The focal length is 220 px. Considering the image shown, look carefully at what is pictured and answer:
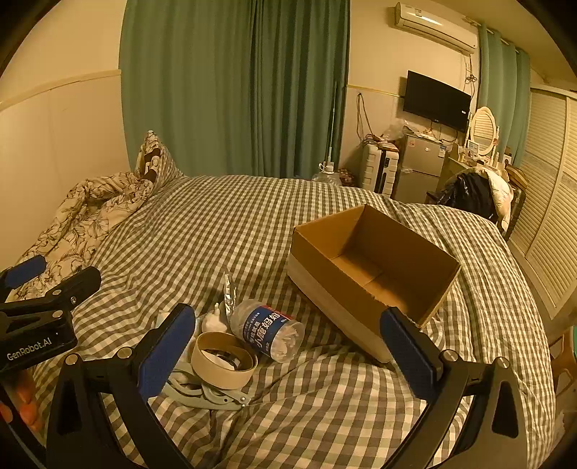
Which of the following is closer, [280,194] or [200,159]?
[280,194]

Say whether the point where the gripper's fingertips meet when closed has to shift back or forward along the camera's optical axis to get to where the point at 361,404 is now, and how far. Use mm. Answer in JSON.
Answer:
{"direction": "forward", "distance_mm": 40}

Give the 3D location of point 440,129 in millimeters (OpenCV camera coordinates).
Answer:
(1505, -1111, 1603)

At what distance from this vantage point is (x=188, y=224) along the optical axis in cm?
50.6

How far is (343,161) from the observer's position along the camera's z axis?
209.3 centimetres

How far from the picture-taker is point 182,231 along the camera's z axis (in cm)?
48.5

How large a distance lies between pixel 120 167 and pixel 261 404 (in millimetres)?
929

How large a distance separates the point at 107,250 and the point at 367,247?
60.1cm

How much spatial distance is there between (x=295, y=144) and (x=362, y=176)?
0.807m

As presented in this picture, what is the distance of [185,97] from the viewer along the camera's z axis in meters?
0.987

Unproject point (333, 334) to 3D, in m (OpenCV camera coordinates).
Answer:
(0.066, 0.134, 0.302)

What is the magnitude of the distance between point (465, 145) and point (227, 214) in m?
2.304

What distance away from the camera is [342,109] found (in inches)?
71.46

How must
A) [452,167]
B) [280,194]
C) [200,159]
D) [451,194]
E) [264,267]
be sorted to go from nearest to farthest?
[264,267] < [280,194] < [451,194] < [200,159] < [452,167]

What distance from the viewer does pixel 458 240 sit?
48.2 centimetres

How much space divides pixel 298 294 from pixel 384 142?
1.767 meters

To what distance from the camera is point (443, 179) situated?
5.241 ft

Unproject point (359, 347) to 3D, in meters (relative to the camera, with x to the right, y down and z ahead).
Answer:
(0.096, 0.141, 0.266)

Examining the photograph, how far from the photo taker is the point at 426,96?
4.732 ft

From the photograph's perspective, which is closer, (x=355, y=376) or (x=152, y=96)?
(x=355, y=376)

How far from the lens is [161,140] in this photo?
3.125 feet

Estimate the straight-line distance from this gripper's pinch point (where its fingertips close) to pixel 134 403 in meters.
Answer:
0.101

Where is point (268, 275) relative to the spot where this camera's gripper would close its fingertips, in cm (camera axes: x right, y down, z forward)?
(-3.8, 2.4, 28.1)

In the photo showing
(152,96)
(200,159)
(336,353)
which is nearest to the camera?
(336,353)

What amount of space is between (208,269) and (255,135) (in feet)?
6.697

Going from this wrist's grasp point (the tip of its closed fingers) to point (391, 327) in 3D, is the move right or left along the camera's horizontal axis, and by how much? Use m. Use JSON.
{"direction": "right", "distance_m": 0.045}

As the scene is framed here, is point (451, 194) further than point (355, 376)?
Yes
